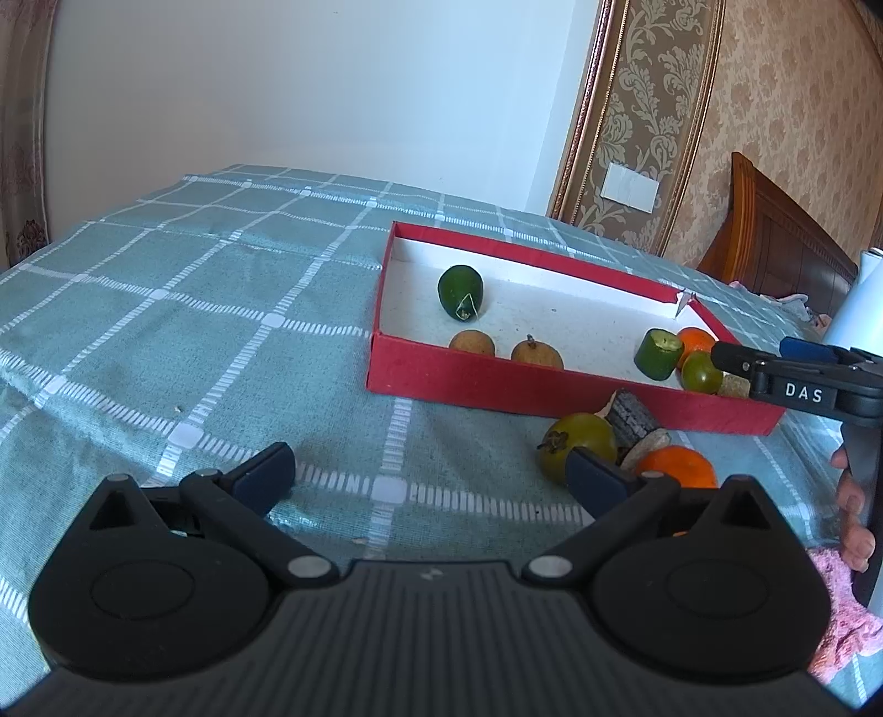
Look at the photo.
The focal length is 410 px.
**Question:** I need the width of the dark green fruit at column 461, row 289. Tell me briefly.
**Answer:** Roughly 1.2 in.

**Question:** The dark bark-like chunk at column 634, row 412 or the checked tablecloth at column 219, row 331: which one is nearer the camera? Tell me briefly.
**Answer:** I'd say the dark bark-like chunk.

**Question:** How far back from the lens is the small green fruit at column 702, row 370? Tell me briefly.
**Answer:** 9.9 in from the camera.

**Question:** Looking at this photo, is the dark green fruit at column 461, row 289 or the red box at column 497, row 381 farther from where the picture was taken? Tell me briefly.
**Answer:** The dark green fruit.

